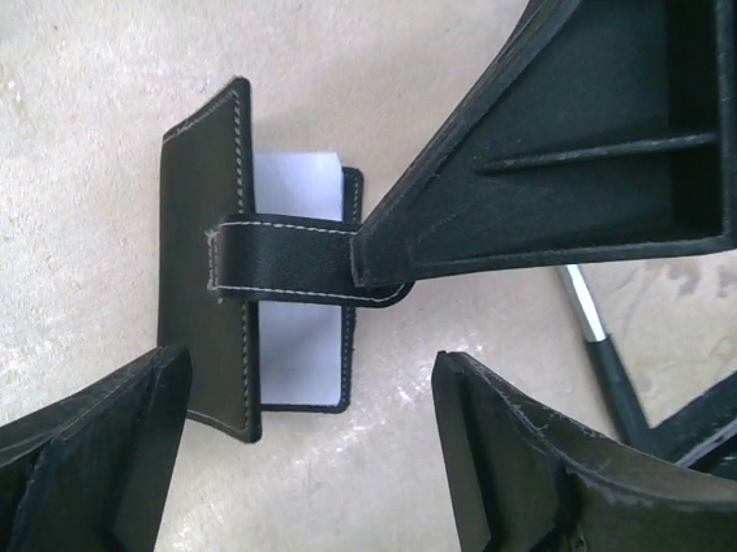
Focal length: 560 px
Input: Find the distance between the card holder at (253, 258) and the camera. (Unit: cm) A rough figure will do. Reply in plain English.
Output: Maybe 14 cm.
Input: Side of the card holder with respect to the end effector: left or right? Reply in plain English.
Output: Looks like left.
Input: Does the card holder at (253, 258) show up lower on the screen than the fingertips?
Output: No.
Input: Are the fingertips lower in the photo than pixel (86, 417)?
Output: No.
